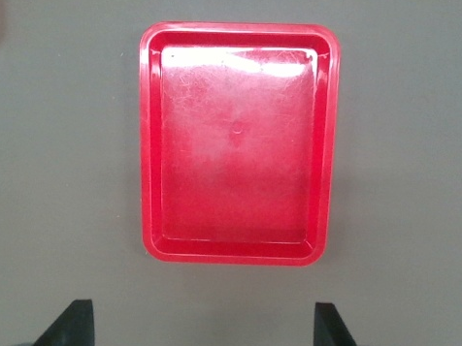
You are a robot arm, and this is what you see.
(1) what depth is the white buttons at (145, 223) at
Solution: White buttons not found.
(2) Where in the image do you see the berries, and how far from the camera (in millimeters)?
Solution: Berries not visible.
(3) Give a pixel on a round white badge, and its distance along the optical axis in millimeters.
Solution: Round white badge not visible.
